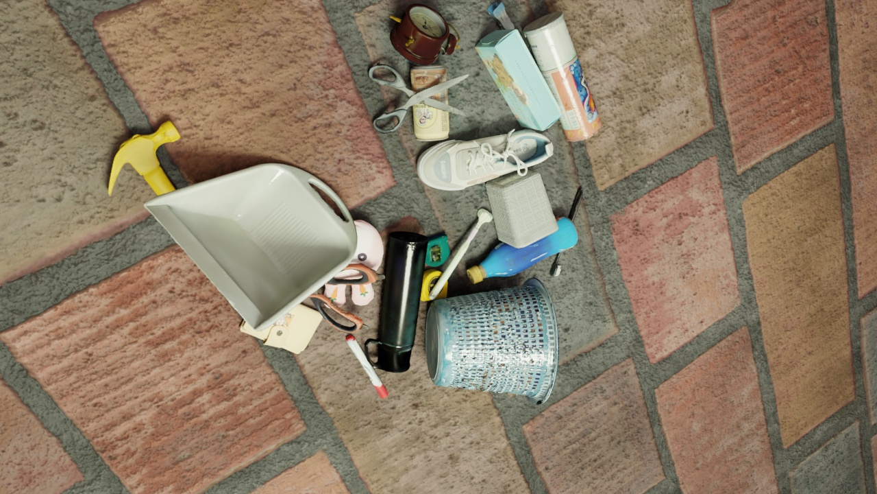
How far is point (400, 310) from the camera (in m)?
1.057
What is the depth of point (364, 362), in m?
1.127
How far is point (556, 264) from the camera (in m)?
1.219
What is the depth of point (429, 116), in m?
0.991
